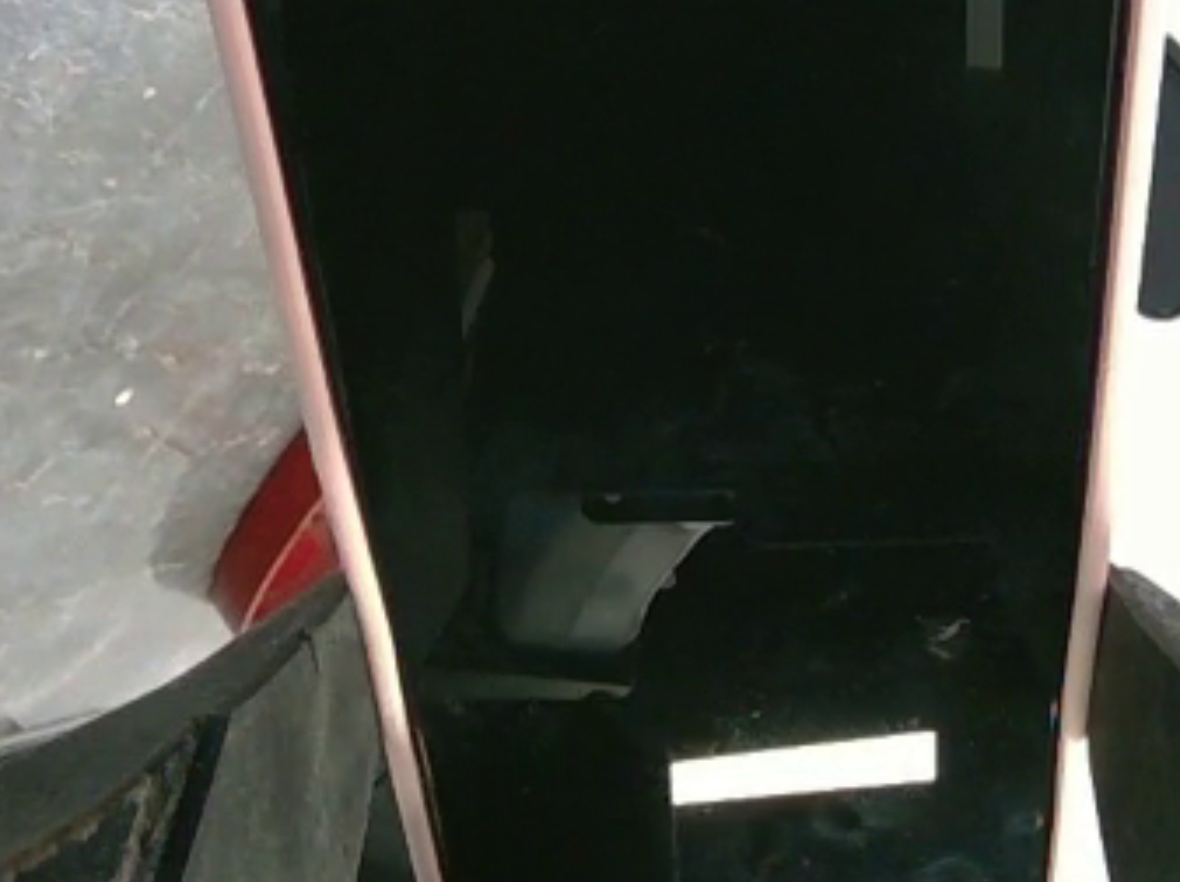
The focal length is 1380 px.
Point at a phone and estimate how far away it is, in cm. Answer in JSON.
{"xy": [688, 54], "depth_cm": 10.8}
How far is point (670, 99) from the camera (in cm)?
11.0
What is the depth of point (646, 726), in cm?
14.3
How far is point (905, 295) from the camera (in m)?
0.120
